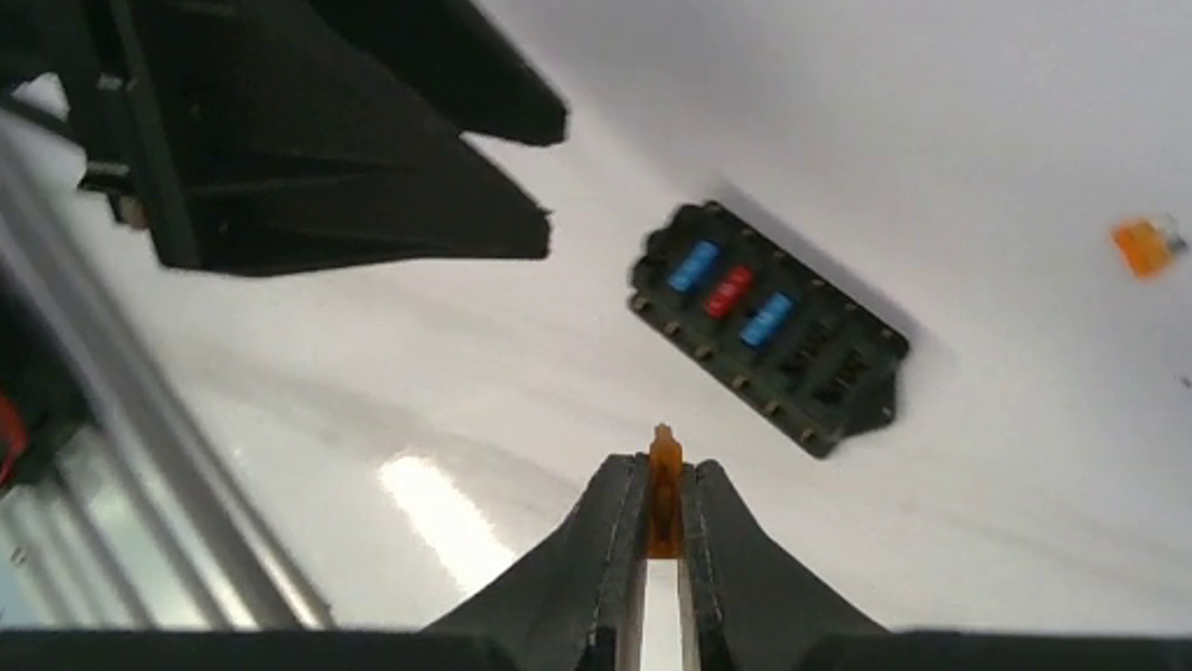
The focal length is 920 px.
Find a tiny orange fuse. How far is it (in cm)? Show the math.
Pixel: (1151, 245)
Endpoints: (1125, 257), (1176, 229)
Span in pixels = √((1176 − 1125)² + (257 − 229)²) = 58 px
Physical span ≈ 1.9 cm
Depth = focal length × physical span ÷ span in pixels = 920 × 1.9 ÷ 58 = 30.1 cm
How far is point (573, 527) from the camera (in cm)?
10.9
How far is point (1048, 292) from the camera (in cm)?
31.2
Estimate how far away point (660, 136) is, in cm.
36.2
